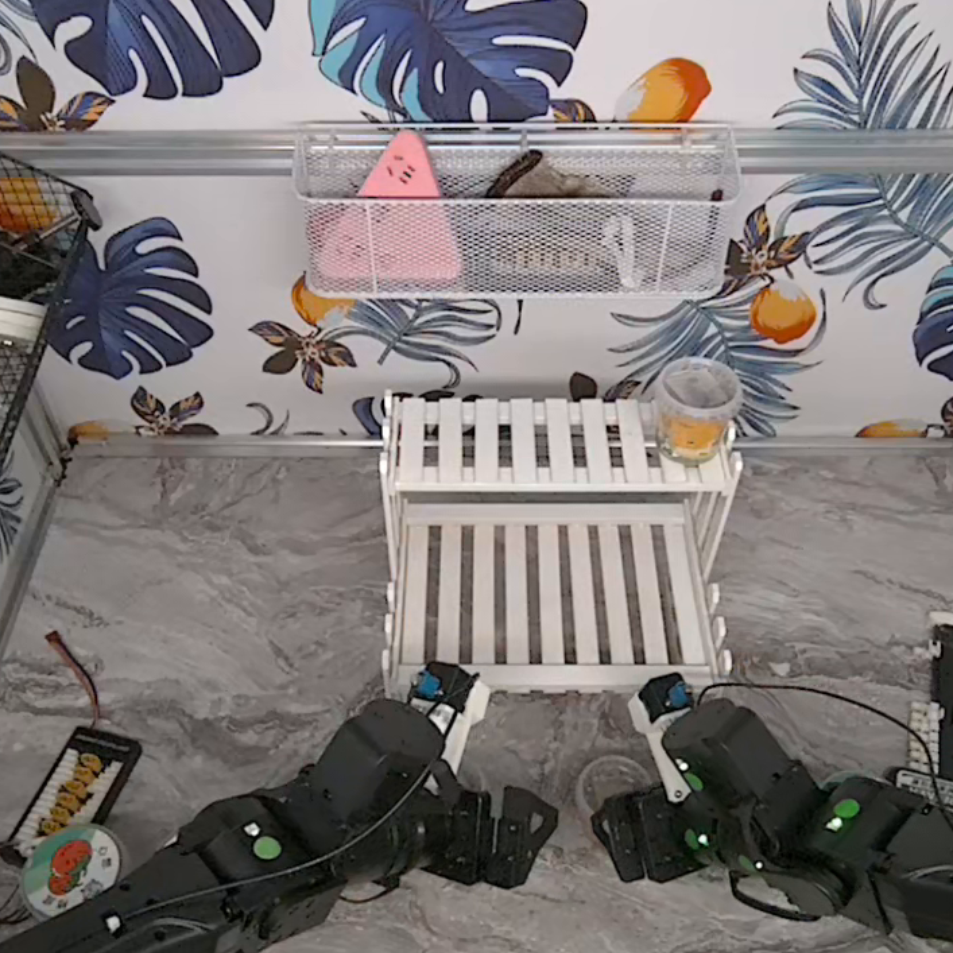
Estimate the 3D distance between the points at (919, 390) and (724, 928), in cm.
71.3
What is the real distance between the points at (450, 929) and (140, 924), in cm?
41.3
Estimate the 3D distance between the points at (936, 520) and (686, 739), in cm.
66.6
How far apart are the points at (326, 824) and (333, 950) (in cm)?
31.7
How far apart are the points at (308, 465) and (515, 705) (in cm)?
42.2
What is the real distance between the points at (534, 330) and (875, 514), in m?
0.454
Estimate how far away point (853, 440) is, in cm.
128.8
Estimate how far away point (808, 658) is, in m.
1.057
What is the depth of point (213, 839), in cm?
57.5
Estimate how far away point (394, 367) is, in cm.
119.4
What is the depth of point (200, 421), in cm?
126.1
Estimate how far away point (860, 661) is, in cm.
105.0
